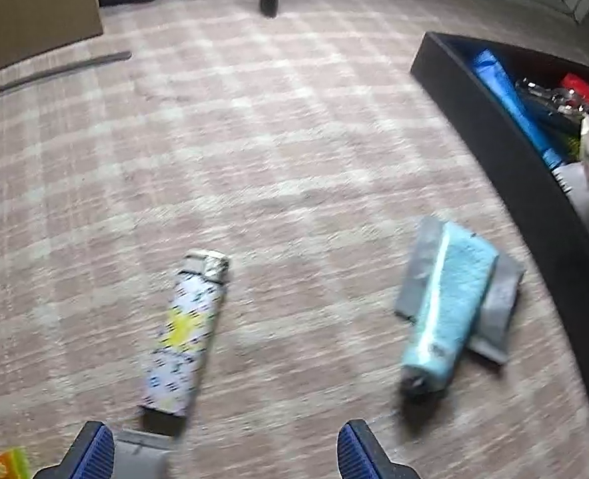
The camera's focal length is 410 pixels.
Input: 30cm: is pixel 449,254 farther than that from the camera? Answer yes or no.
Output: no
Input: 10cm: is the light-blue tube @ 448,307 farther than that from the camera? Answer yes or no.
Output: yes
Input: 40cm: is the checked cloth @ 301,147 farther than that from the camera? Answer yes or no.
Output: no
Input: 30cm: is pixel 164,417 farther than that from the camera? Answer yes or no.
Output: no
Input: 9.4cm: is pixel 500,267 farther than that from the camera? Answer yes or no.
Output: yes
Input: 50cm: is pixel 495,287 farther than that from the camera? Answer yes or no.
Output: no
